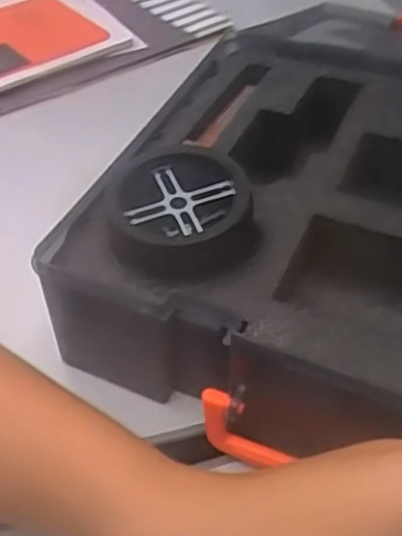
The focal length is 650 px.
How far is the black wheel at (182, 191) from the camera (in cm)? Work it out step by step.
Opposite edges: (114, 199), (251, 199)
Actual span ≈ 6.3 cm
Apparent span = 251 - 114 = 137 px
Depth = focal length · actual span / apparent span = 650 · 6.3 / 137 = 29.9 cm
